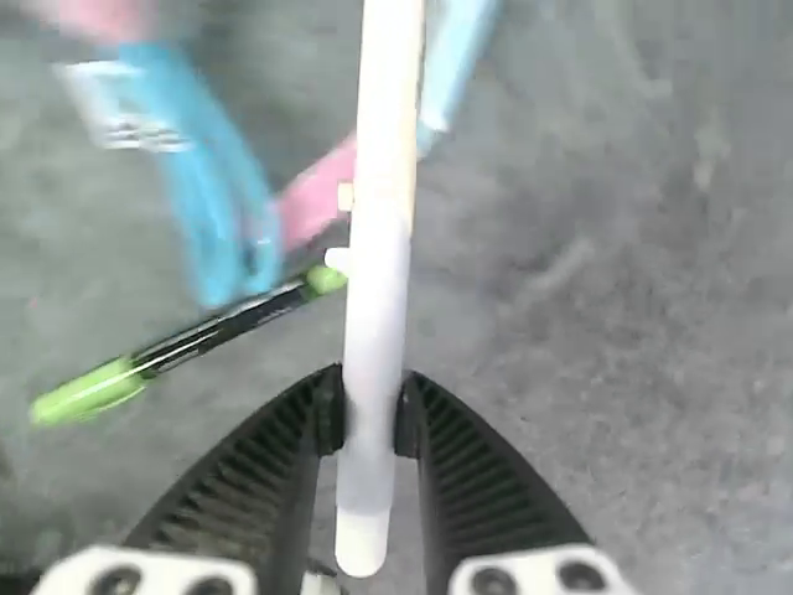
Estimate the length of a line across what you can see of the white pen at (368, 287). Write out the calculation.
True span: about 1.3 cm
Opposite edges: (347, 286), (407, 289)
Apparent span = sqrt((407 - 347)^2 + (289 - 286)^2) = 60 px
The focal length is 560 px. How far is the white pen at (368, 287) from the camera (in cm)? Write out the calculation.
Distance = focal length * true span / apparent span = 560 * 1.3 / 60 = 12.1 cm
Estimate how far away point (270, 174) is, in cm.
19.2
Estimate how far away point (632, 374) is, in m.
0.22
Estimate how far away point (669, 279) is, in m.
0.21
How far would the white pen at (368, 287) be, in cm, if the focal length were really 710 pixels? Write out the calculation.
Distance = focal length * true span / apparent span = 710 * 1.3 / 60 = 15.4 cm
